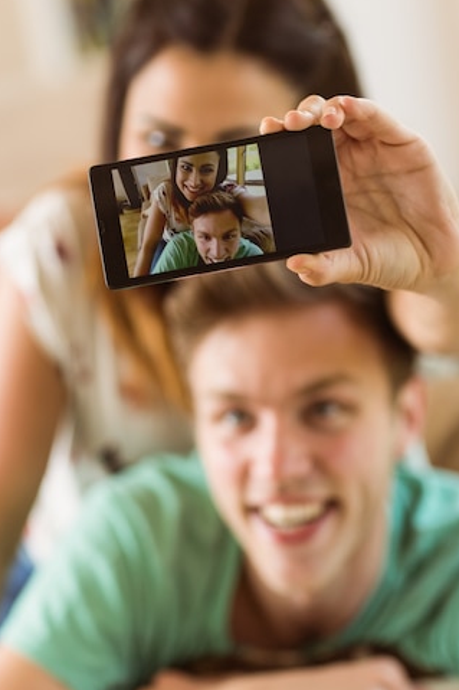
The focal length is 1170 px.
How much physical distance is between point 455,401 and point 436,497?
510 millimetres

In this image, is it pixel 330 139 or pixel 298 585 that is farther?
pixel 298 585

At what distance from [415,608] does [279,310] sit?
1.01 ft

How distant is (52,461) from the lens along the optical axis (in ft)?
5.31

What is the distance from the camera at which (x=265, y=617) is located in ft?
3.80

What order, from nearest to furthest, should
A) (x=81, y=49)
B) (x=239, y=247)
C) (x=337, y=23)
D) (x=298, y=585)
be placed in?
(x=239, y=247)
(x=298, y=585)
(x=337, y=23)
(x=81, y=49)

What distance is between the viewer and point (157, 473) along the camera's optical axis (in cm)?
123

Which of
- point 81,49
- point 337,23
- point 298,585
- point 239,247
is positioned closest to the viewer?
point 239,247

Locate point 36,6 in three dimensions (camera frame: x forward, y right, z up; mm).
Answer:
(3761, -620, 1087)

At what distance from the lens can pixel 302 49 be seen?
125cm

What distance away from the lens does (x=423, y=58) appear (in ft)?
12.9

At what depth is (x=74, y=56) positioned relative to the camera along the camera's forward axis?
12.4 feet

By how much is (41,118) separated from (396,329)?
2.76 m

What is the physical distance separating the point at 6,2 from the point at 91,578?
303cm

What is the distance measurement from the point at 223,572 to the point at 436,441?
64 cm

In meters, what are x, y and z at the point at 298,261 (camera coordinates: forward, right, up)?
(0.65, 0.04, 0.05)

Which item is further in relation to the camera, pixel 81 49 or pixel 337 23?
pixel 81 49

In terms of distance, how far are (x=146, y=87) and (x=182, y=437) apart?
465 millimetres

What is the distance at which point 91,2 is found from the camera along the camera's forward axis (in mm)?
3841

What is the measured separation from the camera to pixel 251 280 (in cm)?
109

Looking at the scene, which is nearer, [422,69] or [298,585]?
[298,585]

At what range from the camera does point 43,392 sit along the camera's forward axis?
137cm

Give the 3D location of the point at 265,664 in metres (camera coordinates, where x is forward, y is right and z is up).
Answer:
(1.13, 0.03, -0.31)
